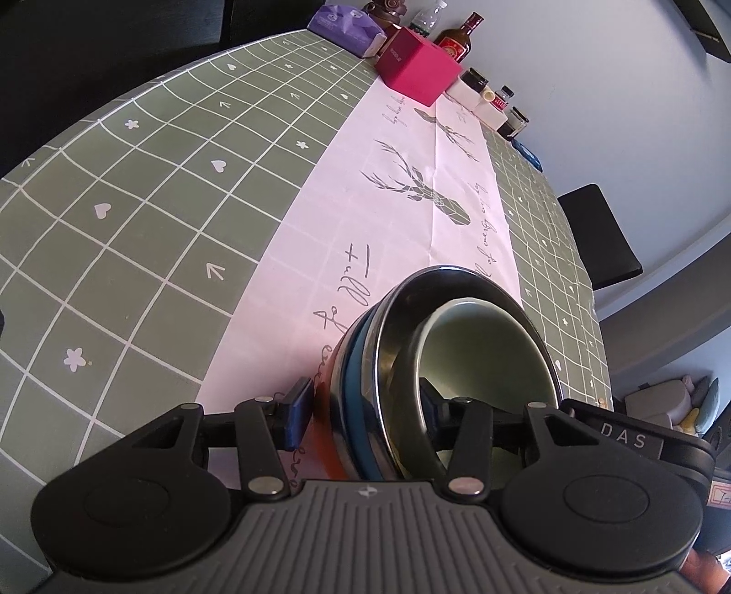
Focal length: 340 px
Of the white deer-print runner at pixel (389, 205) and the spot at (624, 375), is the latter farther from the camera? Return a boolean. true
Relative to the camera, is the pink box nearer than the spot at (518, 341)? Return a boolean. false
